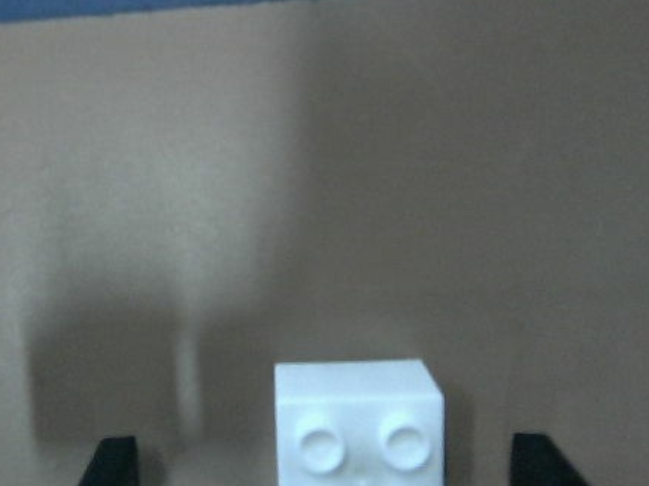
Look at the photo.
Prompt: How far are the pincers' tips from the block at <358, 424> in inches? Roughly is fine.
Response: 1 inch

